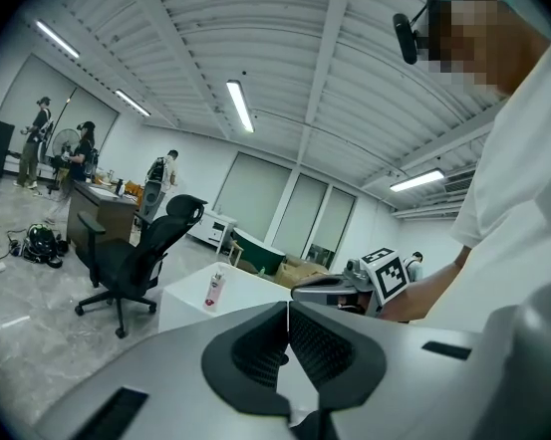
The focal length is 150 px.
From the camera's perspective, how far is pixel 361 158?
101.60 inches

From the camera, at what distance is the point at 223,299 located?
31.14 inches

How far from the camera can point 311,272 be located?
7.159 feet

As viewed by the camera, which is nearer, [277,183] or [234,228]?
[234,228]

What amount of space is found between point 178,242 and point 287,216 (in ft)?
8.25

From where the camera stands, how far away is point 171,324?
2.066ft

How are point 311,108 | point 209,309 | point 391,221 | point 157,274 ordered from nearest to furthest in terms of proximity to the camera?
1. point 209,309
2. point 157,274
3. point 311,108
4. point 391,221

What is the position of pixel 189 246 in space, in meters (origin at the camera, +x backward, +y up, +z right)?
(-2.927, -0.529, -1.801)

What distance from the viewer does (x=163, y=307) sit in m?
0.63

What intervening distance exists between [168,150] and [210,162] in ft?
5.05

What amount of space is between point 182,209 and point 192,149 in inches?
157.66

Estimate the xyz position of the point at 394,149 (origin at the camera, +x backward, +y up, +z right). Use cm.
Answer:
(-187.4, 115.2, 183.6)

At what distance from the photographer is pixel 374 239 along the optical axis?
339.3 centimetres

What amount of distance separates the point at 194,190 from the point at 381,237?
198.07 inches

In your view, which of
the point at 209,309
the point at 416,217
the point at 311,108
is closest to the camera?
the point at 209,309

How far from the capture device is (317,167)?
3440 mm

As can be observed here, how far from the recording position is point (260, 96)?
6.703 ft

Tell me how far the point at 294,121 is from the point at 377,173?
196.2cm

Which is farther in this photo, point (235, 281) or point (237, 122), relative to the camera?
point (237, 122)

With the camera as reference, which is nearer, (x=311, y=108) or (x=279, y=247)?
(x=311, y=108)

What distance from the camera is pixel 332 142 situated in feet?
8.37

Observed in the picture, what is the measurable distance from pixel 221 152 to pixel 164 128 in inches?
94.41

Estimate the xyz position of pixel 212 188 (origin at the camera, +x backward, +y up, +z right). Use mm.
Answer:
(-3746, 817, -1613)
